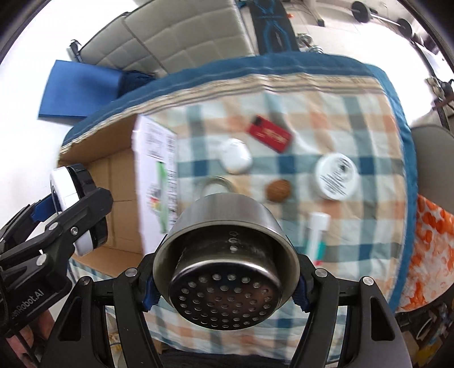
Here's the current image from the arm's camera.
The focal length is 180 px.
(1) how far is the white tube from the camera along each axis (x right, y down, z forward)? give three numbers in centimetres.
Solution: (12.3, 5.8, 20.8)
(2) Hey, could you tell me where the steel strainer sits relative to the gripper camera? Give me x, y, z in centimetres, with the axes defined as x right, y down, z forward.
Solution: (0.1, 2.6, 6.8)
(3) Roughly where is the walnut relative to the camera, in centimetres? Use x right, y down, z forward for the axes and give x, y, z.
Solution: (7.0, -0.1, 22.3)
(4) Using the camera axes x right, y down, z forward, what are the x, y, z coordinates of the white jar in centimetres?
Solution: (14.8, -2.2, 19.8)
